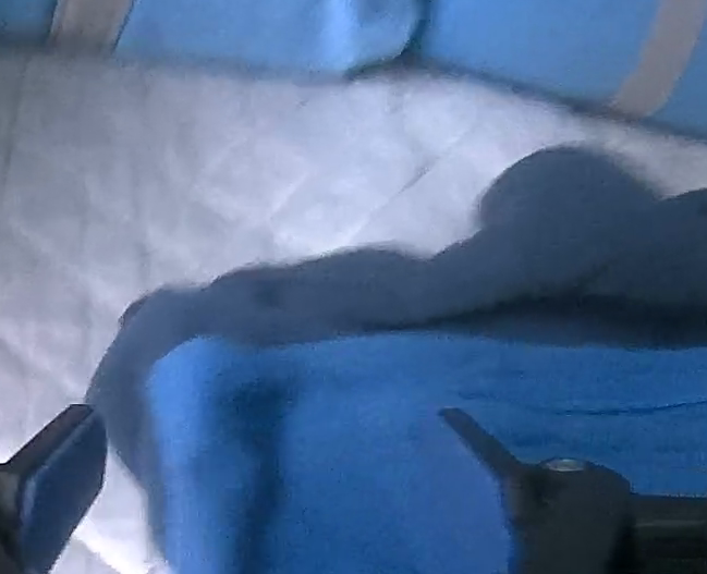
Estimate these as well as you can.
Q: Quick check: how far is point (x=677, y=552) from point (x=48, y=345) (cm)? Answer in JSON.
A: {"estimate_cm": 30.1}
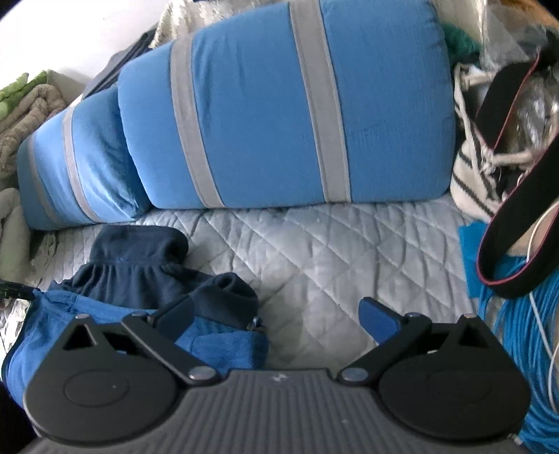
Q: Quick check: how far is point (x=431, y=161) from point (x=89, y=149) (cm)? Answer in JSON.
A: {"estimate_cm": 67.3}
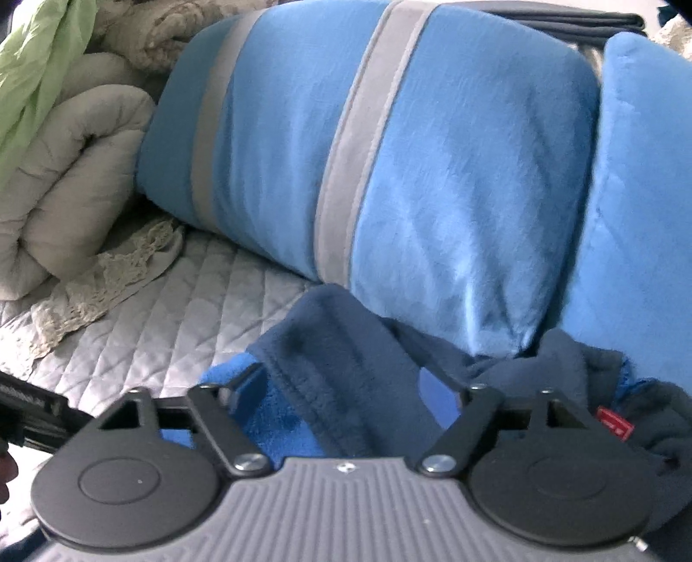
Q: Quick check: how far is point (x=135, y=218) from point (x=242, y=276) (cm)? Answer in JSON.
A: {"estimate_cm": 25.4}
